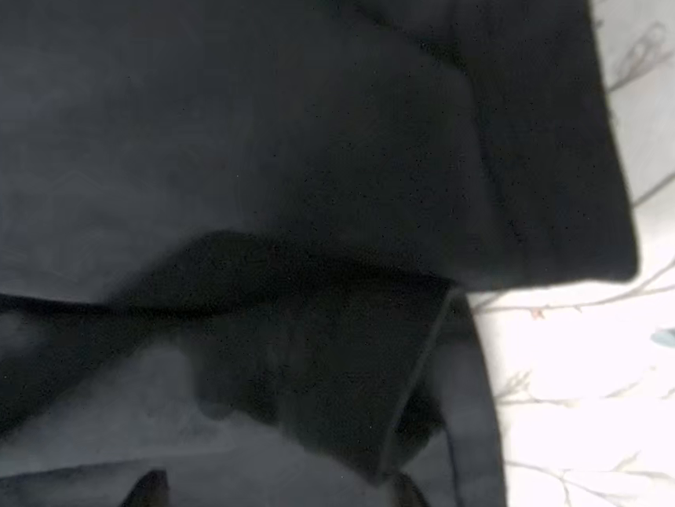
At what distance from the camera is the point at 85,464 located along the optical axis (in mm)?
137

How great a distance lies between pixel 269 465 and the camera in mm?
145

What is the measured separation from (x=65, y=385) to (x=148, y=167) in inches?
2.36

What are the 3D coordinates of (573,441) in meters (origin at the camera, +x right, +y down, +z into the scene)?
(0.057, 0.043, 0.145)

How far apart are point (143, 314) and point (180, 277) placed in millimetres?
16

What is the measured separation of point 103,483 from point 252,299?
0.228ft

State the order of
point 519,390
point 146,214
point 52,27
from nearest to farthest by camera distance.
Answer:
point 52,27, point 146,214, point 519,390

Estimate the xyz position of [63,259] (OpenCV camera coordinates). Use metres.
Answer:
(-0.069, 0.001, 0.125)

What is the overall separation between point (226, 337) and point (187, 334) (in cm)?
1.0

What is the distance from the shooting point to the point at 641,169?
0.120 meters

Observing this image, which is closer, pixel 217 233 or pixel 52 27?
pixel 52 27

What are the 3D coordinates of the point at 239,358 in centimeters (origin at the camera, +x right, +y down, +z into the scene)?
(-2.4, 2.2, 12.4)

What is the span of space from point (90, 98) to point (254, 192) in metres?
0.039

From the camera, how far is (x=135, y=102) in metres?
0.102

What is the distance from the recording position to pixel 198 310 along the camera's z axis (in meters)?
0.131

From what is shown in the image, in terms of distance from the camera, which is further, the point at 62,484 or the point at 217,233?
the point at 62,484

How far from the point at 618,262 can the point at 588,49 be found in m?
0.040

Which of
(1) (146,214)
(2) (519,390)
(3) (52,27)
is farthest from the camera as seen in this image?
(2) (519,390)

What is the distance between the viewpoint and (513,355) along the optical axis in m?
0.139

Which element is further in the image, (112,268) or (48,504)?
(48,504)

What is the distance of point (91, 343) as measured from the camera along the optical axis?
13.3 cm

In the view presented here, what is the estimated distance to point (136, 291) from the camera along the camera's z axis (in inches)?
5.06

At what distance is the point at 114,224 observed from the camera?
0.120m
